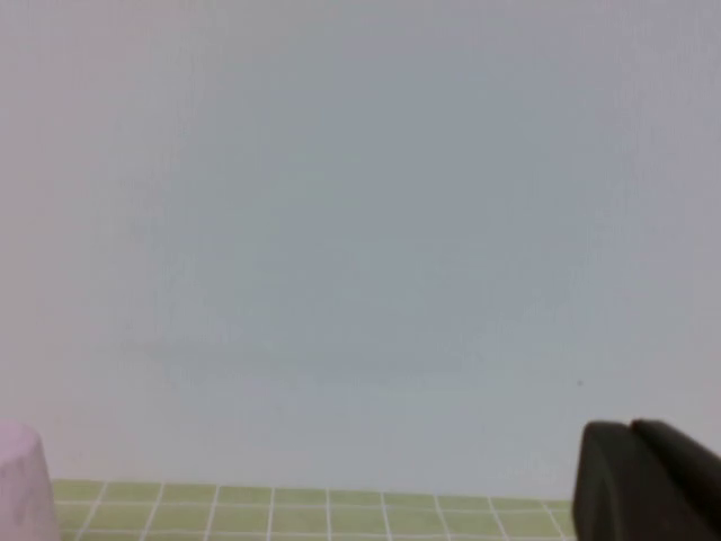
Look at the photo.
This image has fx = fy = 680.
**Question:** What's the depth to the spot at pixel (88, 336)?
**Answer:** 22.9 inches or so.

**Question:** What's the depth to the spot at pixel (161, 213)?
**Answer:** 21.8 inches or so.

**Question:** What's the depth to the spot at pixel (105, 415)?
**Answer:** 23.8 inches or so.

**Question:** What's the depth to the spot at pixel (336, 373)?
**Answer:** 23.7 inches or so.

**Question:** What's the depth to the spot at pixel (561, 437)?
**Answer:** 24.8 inches or so.

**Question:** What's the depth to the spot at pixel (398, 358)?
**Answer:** 23.6 inches or so.

